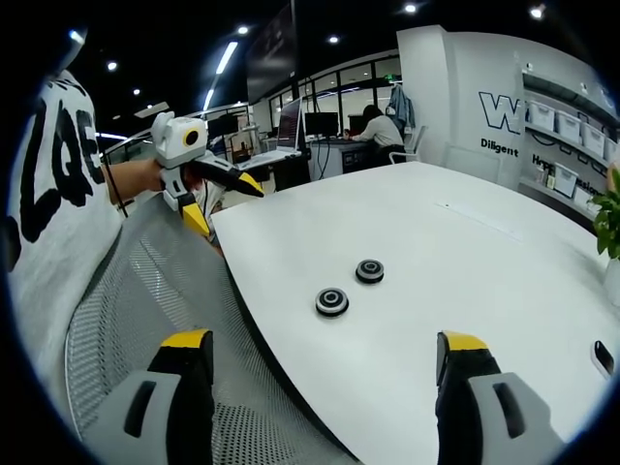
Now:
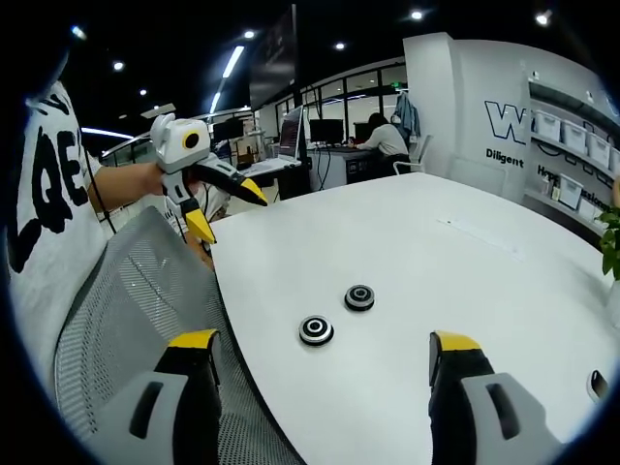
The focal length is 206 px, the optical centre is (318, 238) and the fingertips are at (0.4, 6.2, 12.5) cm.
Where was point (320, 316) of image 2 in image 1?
[335, 288]
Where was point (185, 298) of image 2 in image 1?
[194, 285]
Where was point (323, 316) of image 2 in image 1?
[337, 288]
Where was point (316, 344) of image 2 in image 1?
[332, 315]
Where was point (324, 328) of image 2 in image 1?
[339, 300]
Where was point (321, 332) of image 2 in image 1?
[336, 303]
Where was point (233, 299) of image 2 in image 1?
[245, 280]
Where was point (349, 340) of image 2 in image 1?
[362, 312]
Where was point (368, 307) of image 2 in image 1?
[378, 279]
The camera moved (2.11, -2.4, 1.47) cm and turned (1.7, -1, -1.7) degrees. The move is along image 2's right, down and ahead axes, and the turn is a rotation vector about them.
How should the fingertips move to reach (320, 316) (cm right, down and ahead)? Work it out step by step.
Same point in image 1: (335, 288)
Lens distortion: too large to triangulate
Depth ≈ 25.6 cm
Right of the camera ≈ 0.2 cm
Down from the camera ≈ 10.2 cm
From the fingertips = (right, down, depth) − fingertips = (0.2, 10.2, 25.6) − (0.4, 6.2, 12.5) = (-0.2, 4.0, 13.1) cm
Between the fingers? no
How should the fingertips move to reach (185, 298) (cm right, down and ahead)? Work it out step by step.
Same point in image 1: (194, 285)
Lens distortion: too large to triangulate
Depth ≈ 24.6 cm
Right of the camera ≈ -19.5 cm
Down from the camera ≈ 8.9 cm
From the fingertips = (right, down, depth) − fingertips = (-19.5, 8.9, 24.6) − (0.4, 6.2, 12.5) = (-19.9, 2.7, 12.1) cm
Between the fingers? no
